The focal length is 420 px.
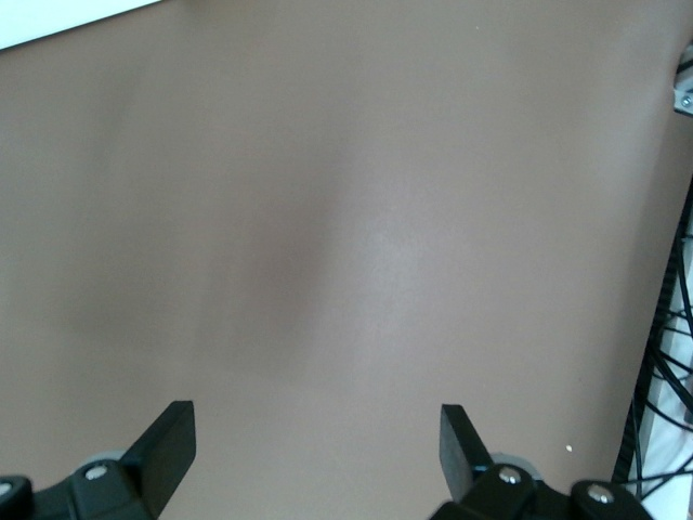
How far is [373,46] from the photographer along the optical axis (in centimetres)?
46.0

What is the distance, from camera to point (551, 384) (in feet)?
1.562

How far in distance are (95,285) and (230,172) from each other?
199 mm

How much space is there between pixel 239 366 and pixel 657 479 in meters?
0.499

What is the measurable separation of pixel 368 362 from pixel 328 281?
0.337 feet

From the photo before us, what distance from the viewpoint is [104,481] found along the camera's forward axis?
0.103 metres

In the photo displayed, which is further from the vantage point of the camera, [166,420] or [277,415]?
[277,415]

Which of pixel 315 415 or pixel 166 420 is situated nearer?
pixel 166 420

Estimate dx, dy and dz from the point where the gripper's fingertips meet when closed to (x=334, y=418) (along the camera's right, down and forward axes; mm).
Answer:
(-6, 119, 313)

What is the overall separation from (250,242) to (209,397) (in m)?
0.183

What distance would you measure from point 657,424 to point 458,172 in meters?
0.370

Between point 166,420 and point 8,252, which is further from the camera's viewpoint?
point 8,252

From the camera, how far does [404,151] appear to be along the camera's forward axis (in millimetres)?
465

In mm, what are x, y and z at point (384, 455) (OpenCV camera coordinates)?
(41, 222, 479)

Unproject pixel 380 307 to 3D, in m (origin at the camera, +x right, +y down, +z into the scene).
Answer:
(0.035, 0.051, 0.472)

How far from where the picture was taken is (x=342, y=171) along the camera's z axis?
46.5 cm

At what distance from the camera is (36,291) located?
47.0 centimetres

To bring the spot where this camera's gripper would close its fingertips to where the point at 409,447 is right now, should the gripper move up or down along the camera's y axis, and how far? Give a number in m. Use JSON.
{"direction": "down", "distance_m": 0.154}

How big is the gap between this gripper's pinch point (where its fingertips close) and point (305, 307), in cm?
31.0

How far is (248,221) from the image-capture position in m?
0.467

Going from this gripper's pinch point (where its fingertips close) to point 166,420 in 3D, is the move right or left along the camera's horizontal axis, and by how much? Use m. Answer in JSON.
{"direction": "left", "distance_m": 0.047}

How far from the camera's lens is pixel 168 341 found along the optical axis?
473mm

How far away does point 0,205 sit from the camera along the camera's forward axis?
0.466 metres

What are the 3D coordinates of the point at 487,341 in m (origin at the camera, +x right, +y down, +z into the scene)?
(0.157, 0.091, 0.474)

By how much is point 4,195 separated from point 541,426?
0.662 metres
